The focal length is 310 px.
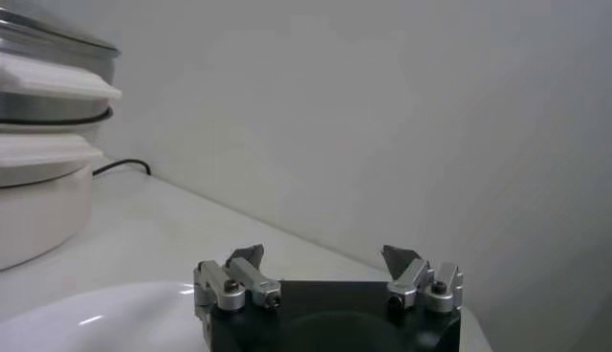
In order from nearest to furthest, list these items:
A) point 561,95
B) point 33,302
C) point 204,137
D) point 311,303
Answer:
point 311,303 → point 33,302 → point 561,95 → point 204,137

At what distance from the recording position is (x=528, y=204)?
0.469 m

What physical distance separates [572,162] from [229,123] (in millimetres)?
537

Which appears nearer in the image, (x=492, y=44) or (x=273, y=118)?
(x=492, y=44)

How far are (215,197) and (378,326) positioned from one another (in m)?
0.507

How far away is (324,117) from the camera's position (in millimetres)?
517

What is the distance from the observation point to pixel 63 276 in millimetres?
309

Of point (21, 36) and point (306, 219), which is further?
point (306, 219)

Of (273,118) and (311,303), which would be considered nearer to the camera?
(311,303)

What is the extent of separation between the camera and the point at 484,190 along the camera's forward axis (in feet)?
1.574

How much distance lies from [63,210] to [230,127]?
0.292 meters

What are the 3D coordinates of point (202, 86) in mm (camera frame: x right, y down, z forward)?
(-193, -163, 561)

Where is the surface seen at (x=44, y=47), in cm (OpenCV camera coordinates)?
(-20.7, -10.1, 24.3)

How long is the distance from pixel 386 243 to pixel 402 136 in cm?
18.2

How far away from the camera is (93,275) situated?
0.325 meters

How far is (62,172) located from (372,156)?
0.402 m

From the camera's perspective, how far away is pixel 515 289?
1.632ft

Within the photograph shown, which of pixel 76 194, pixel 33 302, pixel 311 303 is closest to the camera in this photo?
pixel 311 303

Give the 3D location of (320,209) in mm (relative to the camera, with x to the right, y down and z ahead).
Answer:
(20, 55, 549)

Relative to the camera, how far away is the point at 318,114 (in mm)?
519

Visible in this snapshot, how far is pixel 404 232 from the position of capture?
0.522 m

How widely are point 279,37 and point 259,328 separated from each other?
1.591 feet

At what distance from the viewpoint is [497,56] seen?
44.1 centimetres
